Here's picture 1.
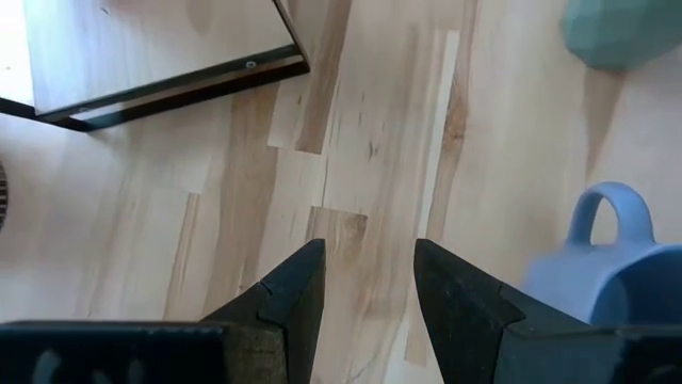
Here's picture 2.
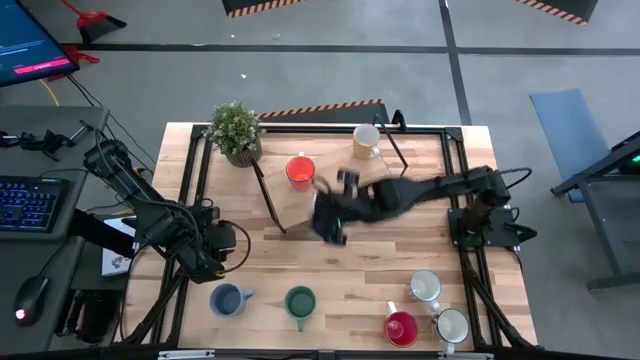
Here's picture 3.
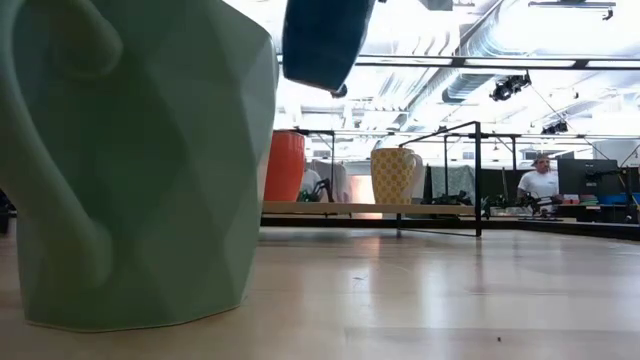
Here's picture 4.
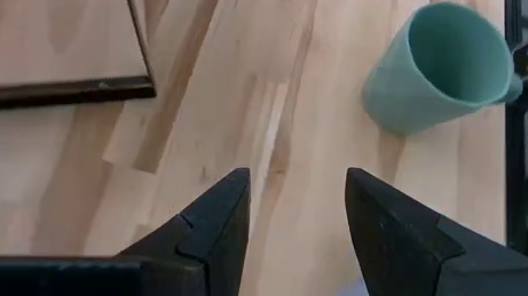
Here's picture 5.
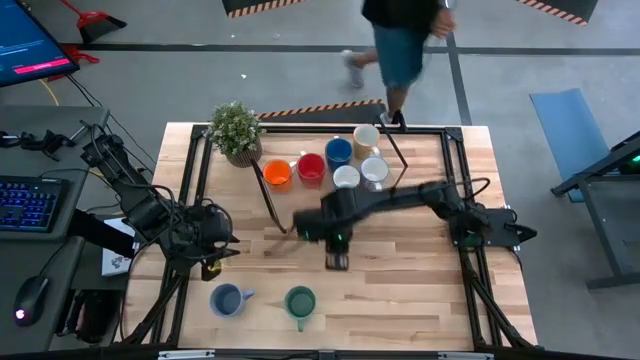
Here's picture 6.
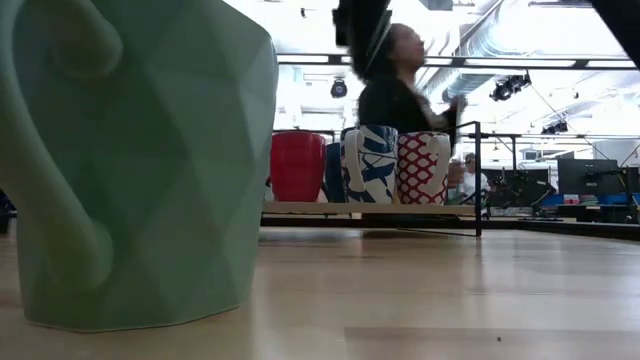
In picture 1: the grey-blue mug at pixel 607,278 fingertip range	11 centimeters
